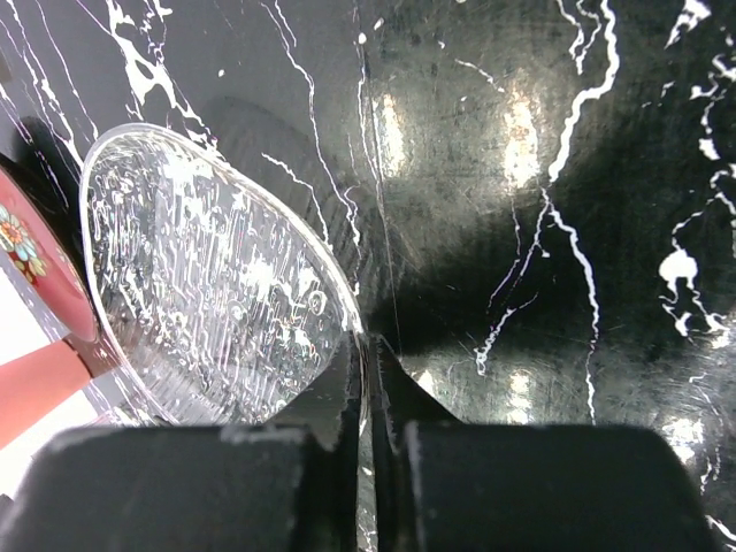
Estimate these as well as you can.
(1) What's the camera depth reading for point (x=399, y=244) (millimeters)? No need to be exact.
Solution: 123
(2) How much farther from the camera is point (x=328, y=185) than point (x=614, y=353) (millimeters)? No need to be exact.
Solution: 28
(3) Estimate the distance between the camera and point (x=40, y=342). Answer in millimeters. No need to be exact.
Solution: 633
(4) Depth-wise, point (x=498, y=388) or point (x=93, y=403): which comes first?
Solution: point (x=498, y=388)
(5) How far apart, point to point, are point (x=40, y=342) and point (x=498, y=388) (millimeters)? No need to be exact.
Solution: 718
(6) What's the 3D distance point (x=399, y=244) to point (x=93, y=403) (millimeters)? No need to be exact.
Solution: 673
